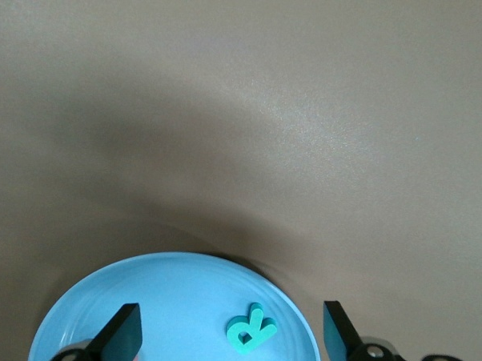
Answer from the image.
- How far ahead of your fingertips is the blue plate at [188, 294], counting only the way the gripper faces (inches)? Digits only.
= 2.1
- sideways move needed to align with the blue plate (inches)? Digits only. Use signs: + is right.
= -1.4
